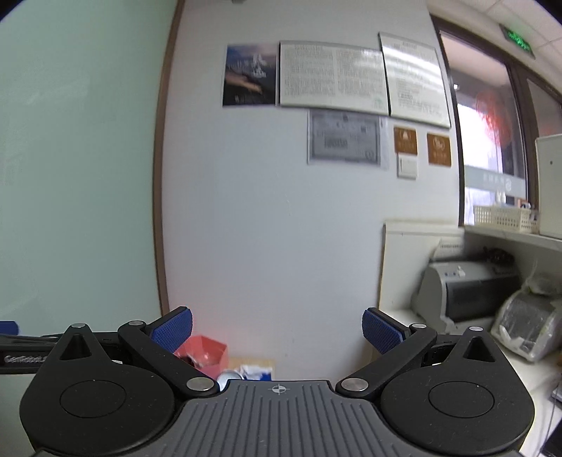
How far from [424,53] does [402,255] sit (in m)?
0.972

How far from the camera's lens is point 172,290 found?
95.2cm

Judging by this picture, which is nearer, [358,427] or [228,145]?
[358,427]

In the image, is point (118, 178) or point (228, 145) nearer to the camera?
point (118, 178)

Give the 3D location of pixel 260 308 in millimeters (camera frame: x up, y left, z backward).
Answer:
(-237, 76, -969)

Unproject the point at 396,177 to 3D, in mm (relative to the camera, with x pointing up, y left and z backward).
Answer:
(264, -449, -912)

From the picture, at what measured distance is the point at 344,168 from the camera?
91.0 centimetres

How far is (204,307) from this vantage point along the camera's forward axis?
3.156 ft

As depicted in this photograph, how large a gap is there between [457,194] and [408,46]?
729 mm

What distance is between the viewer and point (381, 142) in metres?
0.896

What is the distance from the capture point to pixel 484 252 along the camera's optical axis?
93.1 centimetres

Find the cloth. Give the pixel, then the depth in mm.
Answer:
[253,370], 896 mm

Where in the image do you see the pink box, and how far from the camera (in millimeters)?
(202,355), 937 millimeters

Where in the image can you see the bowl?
[226, 378]

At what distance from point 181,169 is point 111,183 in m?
0.334

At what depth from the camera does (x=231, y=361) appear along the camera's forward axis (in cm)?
95.6

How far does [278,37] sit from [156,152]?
69.9 centimetres

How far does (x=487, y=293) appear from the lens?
701mm

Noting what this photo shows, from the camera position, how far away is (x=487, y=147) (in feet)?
3.005

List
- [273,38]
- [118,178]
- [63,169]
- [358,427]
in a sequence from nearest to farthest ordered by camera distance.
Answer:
1. [358,427]
2. [63,169]
3. [118,178]
4. [273,38]
